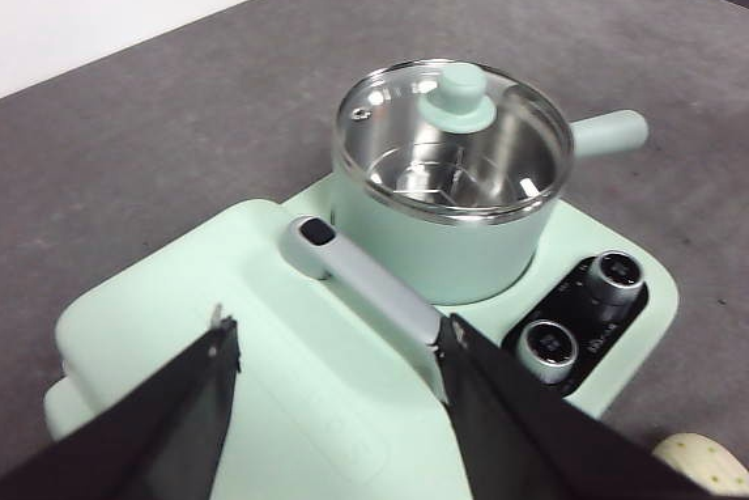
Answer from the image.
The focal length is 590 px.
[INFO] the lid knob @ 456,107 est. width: 4.2 cm
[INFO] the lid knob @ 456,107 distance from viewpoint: 37.2 cm
